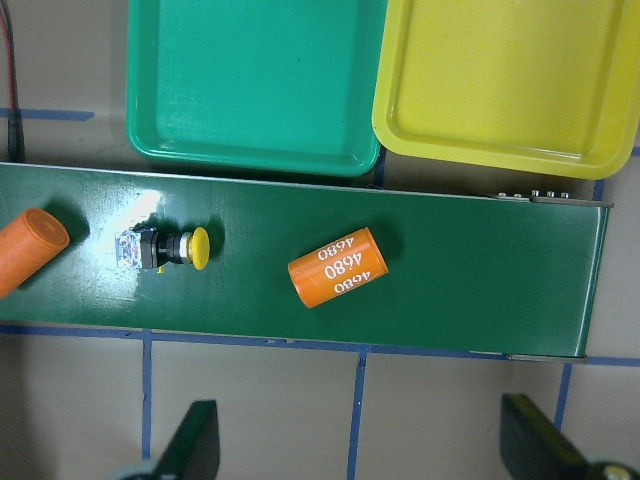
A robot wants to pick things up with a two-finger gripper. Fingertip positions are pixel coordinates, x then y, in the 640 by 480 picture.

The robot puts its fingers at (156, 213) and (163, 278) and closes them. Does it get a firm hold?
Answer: Yes

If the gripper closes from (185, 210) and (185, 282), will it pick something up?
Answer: Yes

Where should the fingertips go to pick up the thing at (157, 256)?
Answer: [[160, 216], [167, 276]]

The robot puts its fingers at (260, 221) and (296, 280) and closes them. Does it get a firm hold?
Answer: No

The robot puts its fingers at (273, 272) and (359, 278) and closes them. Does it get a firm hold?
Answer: No

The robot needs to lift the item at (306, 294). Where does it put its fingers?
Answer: [[320, 233], [352, 297]]

